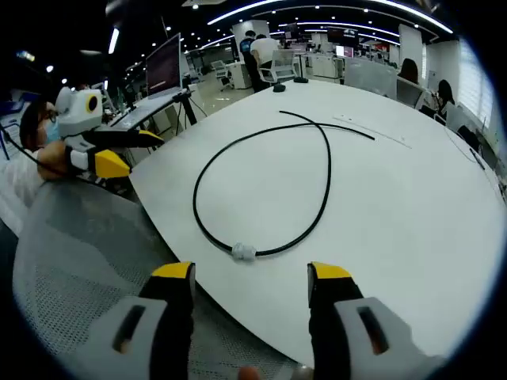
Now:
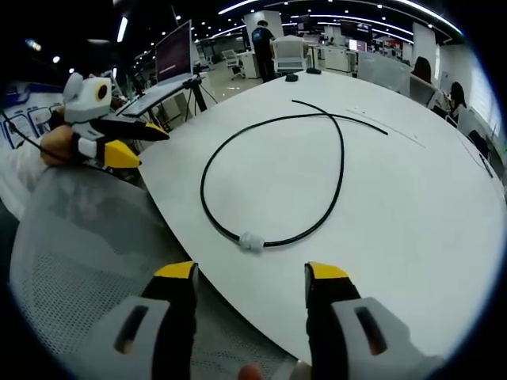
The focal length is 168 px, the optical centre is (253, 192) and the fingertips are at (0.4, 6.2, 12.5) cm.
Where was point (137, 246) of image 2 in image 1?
[132, 259]
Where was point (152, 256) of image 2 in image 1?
[147, 269]
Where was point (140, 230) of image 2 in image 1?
[135, 244]
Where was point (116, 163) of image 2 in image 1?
[106, 173]
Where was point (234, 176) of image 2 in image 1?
[225, 189]
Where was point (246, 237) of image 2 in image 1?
[239, 248]
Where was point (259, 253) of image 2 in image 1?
[251, 263]
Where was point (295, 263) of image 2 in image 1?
[288, 270]
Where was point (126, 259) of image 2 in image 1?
[121, 272]
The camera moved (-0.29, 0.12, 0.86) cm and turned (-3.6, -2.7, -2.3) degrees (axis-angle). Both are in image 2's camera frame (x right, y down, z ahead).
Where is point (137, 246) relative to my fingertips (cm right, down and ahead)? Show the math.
Same point in image 1: (132, 259)
Lens distortion: too large to triangulate
Depth by eye ≈ 20.2 cm
Right of the camera ≈ -17.8 cm
Down from the camera ≈ 8.4 cm
From the fingertips = (right, down, depth) - fingertips = (-17.8, 8.4, 20.2) - (0.4, 6.2, 12.5) = (-18.2, 2.2, 7.7) cm
If I closed now, would that point be between the fingertips? no
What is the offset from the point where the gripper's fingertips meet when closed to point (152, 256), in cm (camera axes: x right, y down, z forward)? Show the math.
Same point in image 1: (147, 269)
Lens distortion: too large to triangulate
Depth by eye ≈ 21.3 cm
Right of the camera ≈ -15.8 cm
Down from the camera ≈ 10.0 cm
From the fingertips = (right, down, depth) - fingertips = (-15.8, 10.0, 21.3) - (0.4, 6.2, 12.5) = (-16.2, 3.8, 8.8) cm
If I closed now, would that point be between the fingertips? no
